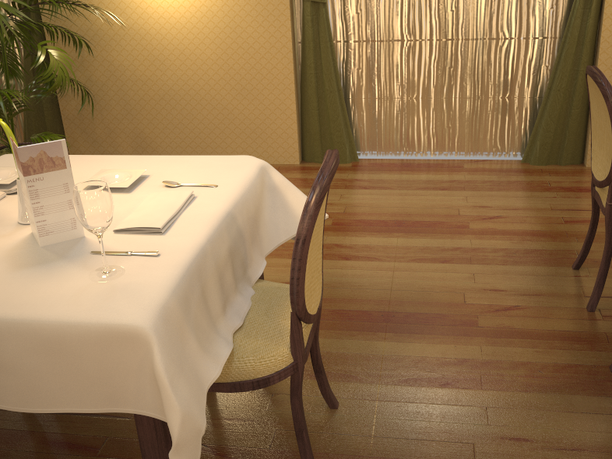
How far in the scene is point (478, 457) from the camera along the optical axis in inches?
82.1

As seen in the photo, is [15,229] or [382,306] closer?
[15,229]

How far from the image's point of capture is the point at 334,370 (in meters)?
2.52

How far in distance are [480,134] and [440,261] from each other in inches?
61.5

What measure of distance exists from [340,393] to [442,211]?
166cm

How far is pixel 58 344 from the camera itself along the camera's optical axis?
151 cm

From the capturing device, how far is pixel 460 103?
4447 millimetres

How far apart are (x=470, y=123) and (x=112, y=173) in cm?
284

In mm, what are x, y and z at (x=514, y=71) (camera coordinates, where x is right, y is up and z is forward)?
(1316, 996, 4312)

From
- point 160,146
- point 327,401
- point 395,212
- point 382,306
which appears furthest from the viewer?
point 160,146

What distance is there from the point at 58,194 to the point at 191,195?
1.34 ft

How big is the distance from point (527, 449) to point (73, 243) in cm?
146

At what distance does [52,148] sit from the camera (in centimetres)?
176

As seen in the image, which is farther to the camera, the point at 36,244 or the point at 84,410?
the point at 36,244

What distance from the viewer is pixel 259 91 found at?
447 cm

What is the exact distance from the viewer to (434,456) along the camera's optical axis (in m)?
2.10

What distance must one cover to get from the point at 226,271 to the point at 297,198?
1.77ft

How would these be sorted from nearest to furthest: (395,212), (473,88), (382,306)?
(382,306) < (395,212) < (473,88)

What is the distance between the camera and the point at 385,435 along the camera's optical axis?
220 cm

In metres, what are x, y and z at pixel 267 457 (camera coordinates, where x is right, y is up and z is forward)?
(-0.12, -0.70, 2.15)

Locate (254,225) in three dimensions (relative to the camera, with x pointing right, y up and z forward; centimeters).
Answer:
(-16, 1, 220)

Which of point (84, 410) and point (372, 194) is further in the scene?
point (372, 194)

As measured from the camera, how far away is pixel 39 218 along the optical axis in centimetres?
181
